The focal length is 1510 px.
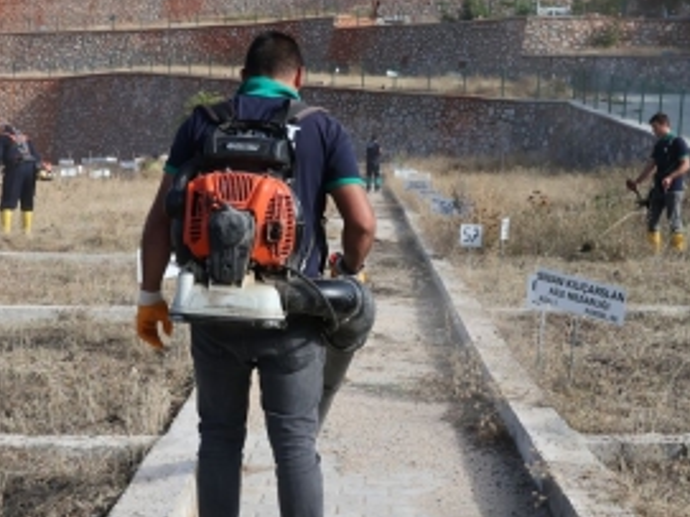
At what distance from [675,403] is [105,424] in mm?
2977

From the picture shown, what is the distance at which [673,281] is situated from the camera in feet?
43.6

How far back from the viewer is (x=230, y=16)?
61928mm

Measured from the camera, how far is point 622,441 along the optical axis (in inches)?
272

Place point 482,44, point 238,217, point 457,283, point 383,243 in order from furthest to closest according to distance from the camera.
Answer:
point 482,44, point 383,243, point 457,283, point 238,217

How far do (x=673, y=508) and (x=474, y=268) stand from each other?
9.17 meters

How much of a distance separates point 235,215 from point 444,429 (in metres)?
3.72

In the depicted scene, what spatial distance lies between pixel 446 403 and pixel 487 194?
13701mm

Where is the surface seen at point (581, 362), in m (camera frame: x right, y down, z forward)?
(1.46, 0.64, 9.26)

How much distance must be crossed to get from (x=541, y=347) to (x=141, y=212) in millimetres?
15048

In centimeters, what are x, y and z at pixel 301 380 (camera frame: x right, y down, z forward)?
(-14, 39, 484)

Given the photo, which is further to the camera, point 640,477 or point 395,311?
point 395,311

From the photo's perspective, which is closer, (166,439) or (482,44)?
(166,439)

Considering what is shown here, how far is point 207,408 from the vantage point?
4.94m

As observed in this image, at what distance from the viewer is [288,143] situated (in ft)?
15.4

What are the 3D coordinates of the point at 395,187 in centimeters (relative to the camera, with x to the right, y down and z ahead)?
(98, -138, 2902)

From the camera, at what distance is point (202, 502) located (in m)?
4.99

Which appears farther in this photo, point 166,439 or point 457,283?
point 457,283

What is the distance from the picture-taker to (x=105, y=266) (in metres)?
15.3

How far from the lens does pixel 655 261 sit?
14978 millimetres

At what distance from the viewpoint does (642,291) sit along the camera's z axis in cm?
1263

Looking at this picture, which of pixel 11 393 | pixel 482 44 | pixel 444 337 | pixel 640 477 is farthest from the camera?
pixel 482 44

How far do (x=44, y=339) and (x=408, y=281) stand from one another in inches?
214
